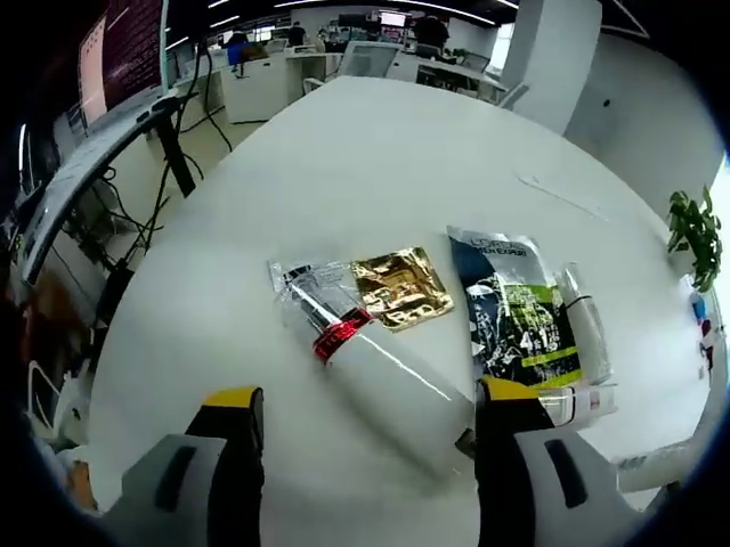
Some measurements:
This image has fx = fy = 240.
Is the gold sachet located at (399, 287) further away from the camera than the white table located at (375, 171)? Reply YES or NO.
NO
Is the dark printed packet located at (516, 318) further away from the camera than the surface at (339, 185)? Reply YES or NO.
NO
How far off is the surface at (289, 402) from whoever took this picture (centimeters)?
13.1 centimeters
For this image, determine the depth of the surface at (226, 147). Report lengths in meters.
1.687 meters
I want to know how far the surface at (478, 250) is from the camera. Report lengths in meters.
0.202 meters
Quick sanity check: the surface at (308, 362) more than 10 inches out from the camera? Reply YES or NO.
NO
